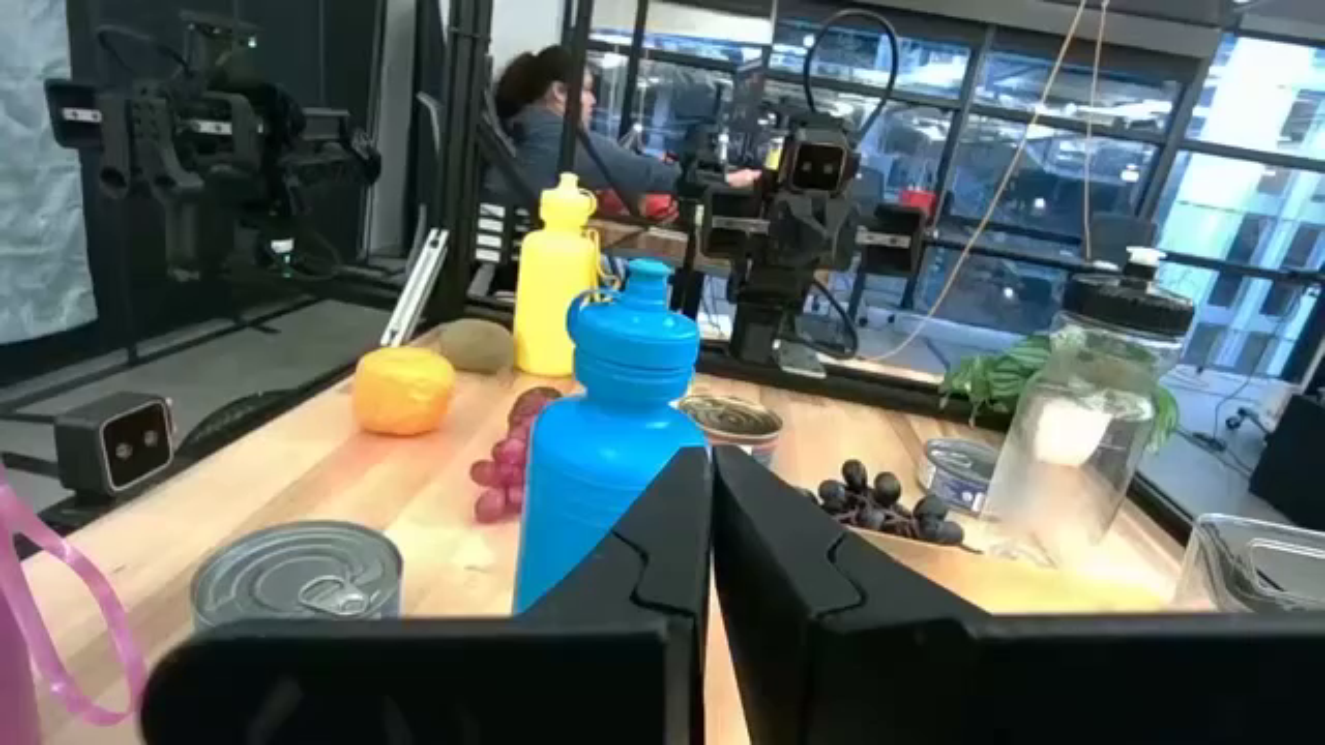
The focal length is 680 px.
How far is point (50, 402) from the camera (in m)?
2.16
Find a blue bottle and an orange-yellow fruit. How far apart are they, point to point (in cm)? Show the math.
Blue bottle: at (609, 433), depth ≈ 22.2 cm
Orange-yellow fruit: at (402, 373), depth ≈ 49.2 cm
Gap across the image ≈ 17.2 cm
Depth gap = 49.2 − 22.2 = 27.0 cm
Straight-line distance = √(gap across the image² + depth gap²) = √(17.2² + 27.0²) = 32.0 cm
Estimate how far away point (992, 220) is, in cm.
456.0
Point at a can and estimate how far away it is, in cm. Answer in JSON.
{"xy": [305, 570], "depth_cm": 30.9}
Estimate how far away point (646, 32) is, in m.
4.23
